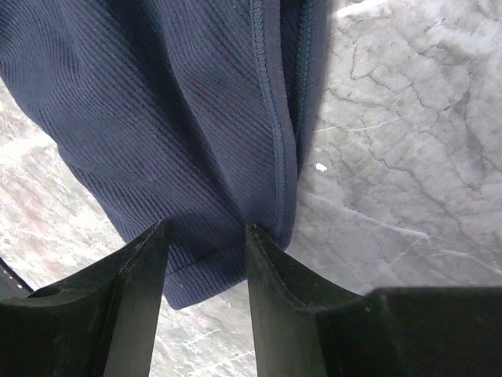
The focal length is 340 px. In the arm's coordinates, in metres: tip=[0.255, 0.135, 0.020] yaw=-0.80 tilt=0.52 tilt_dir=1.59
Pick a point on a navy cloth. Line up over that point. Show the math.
Navy cloth: at (166, 86)
Where the gripper would land: (207, 225)
Error right in the image ≈ -0.018 m
Error up in the image ≈ 0.059 m
Image right, in the arm's axes = (cos(yaw), sin(yaw)) = (cos(-0.80), sin(-0.80)) = (0.697, -0.717)
Image up, in the arm's axes = (-sin(yaw), cos(yaw)) = (0.717, 0.697)
Move = error right · image right + error up · image up = -0.018 · (0.697, -0.717) + 0.059 · (0.717, 0.697) = (0.030, 0.054) m
Target = tip + move = (0.255, 0.135) + (0.030, 0.054) = (0.285, 0.189) m
Length of the move = √(0.030² + 0.054²) = 0.062 m
Lined up before the move (within 0.02 m)? 0.062 ≥ 0.02, so no
